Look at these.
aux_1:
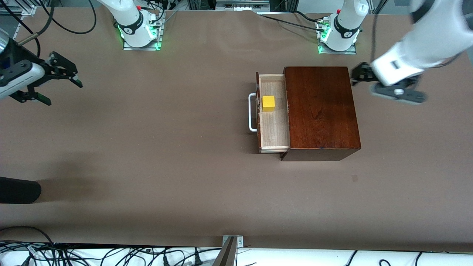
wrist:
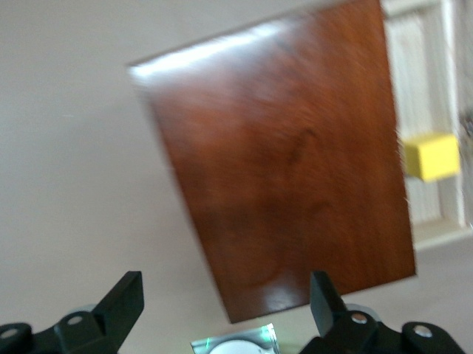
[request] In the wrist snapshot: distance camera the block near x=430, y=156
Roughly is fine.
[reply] around 14 inches
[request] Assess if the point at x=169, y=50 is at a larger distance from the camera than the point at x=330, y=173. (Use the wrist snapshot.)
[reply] yes
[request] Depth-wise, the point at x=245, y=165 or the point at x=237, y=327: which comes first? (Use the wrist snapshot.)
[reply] the point at x=245, y=165
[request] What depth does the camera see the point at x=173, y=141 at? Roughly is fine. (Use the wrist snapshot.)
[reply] around 12 inches
